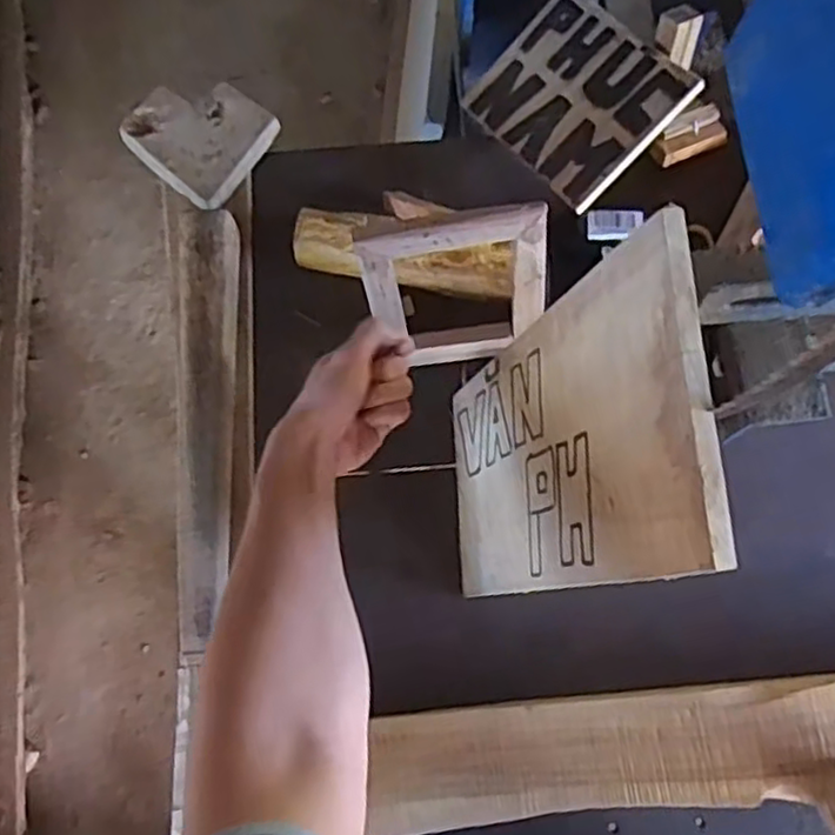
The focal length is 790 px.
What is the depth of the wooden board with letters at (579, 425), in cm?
52.3
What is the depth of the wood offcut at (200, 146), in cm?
74.0
